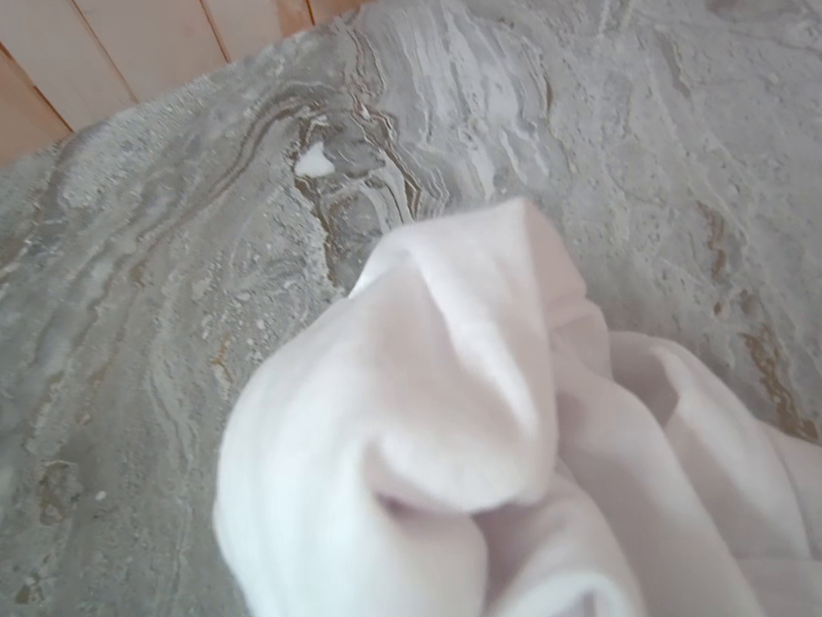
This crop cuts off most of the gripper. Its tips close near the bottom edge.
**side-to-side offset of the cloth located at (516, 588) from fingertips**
1.5 centimetres to the right or so.

